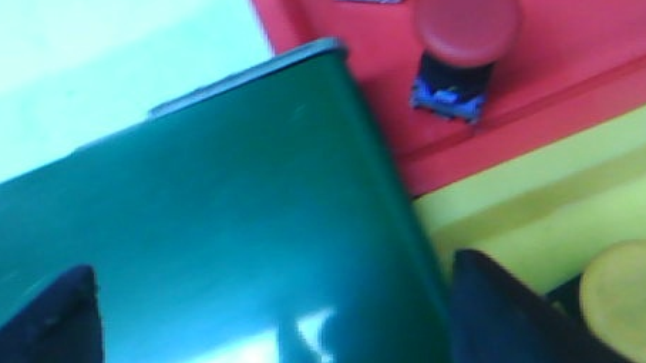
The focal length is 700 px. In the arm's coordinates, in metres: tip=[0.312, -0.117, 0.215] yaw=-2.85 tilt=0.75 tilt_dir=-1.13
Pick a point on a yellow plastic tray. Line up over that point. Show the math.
Yellow plastic tray: pixel (643, 175)
Where the gripper would land: (337, 358)
Gap right in the image ≈ 0.127 m
Gap up in the image ≈ 0.073 m
Image right, in the arm's axes = (cos(yaw), sin(yaw)) = (cos(-2.85), sin(-2.85)) = (-0.958, -0.287)
Image up, in the arm's axes = (-sin(yaw), cos(yaw)) = (0.287, -0.958)
Move = gap right × image right + gap up × image up = 0.127 × (-0.958, -0.287) + 0.073 × (0.287, -0.958) = (-0.101, -0.106) m
Target = tip + move = (0.312, -0.117) + (-0.101, -0.106) = (0.211, -0.223) m
Distance to move = √((-0.101)² + (-0.106)²) = 0.146 m
Lined up to begin with (within 0.02 m)? 0.146 ≥ 0.02, so no
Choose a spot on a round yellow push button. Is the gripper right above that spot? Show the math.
Round yellow push button: pixel (643, 296)
Where the gripper would land: (337, 358)
Gap right in the image ≈ 0.095 m
Gap up in the image ≈ 0.015 m
Image right, in the arm's axes = (cos(yaw), sin(yaw)) = (cos(-2.85), sin(-2.85)) = (-0.958, -0.287)
Image up, in the arm's axes = (-sin(yaw), cos(yaw)) = (0.287, -0.958)
Move = gap right × image right + gap up × image up = 0.095 × (-0.958, -0.287) + 0.015 × (0.287, -0.958) = (-0.087, -0.042) m
Target = tip + move = (0.312, -0.117) + (-0.087, -0.042) = (0.225, -0.159) m
Distance to move = √((-0.087)² + (-0.042)²) = 0.097 m
Lined up (within 0.02 m)? 0.097 ≥ 0.02, so no
